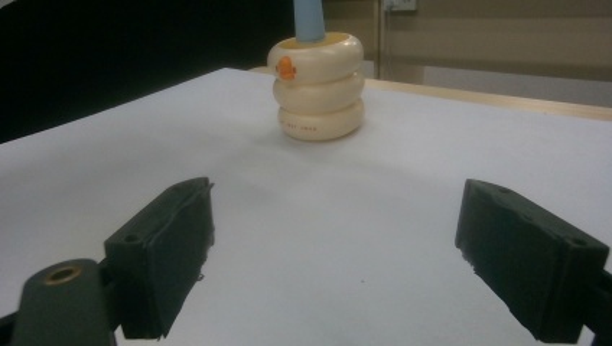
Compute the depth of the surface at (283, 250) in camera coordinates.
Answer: 22.2 cm
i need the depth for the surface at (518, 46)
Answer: 134.9 cm
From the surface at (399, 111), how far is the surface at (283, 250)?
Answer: 25.3 cm
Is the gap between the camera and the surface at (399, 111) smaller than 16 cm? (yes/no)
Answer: no
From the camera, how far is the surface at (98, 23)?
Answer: 63.1 cm
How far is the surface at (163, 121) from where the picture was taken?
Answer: 45.1 cm
